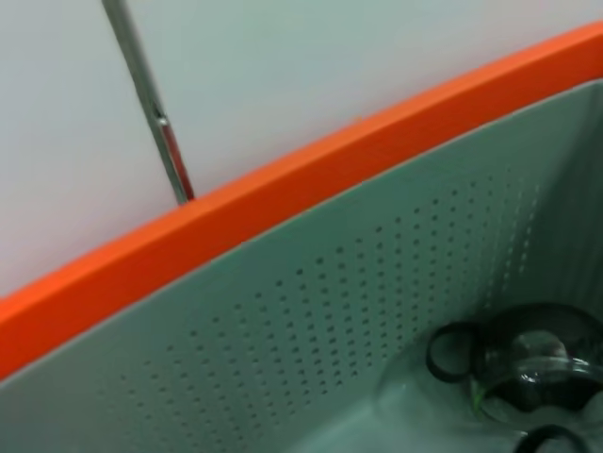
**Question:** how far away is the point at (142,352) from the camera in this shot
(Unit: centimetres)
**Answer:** 21 cm.

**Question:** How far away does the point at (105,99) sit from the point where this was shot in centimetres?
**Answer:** 18 cm.

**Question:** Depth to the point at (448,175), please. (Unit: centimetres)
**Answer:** 24 cm.

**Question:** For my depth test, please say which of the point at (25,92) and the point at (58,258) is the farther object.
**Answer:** The point at (58,258).

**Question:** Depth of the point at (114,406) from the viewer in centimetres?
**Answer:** 22 cm.

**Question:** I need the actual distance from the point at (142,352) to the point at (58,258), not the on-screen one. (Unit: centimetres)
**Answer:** 5 cm.

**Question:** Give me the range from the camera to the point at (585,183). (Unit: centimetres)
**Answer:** 29 cm.

